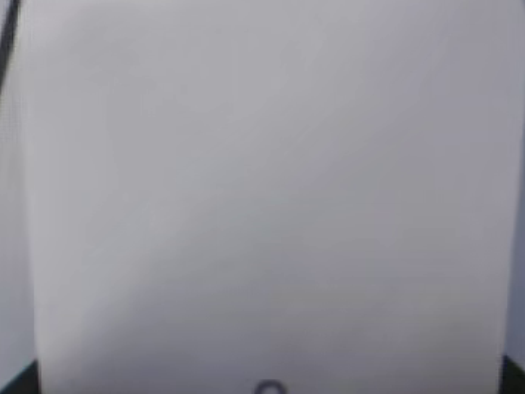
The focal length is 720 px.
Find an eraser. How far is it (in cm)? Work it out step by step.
Position in the image: (271, 246)
Edge pixels: (31, 264), (510, 264)
Size in the image = 510 − 31 = 479 px
True size ≈ 6.0 cm
Depth = focal length × true size ÷ size in the image = 720 × 6.0 ÷ 479 = 9.0 cm
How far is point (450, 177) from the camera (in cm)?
8.8
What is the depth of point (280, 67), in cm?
8.4
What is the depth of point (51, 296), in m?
0.09
